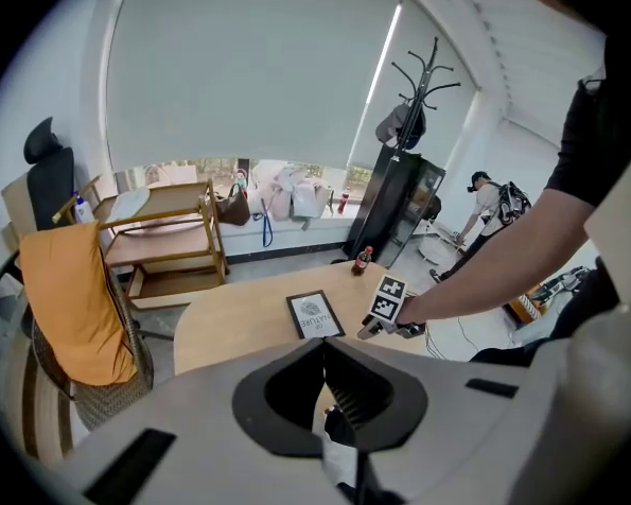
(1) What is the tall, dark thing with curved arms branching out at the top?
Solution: It's a coat rack.
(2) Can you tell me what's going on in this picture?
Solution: In a bright room with a drawn blind, someone reaches over a light wooden table while another person wearing a backpack stands in the background.
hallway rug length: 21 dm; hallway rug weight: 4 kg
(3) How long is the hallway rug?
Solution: 21 dm
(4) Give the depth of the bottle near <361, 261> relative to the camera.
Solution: about 69.7 cm
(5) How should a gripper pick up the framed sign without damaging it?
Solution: Grip it gently by the edges of its frame and avoid pressing on its face.
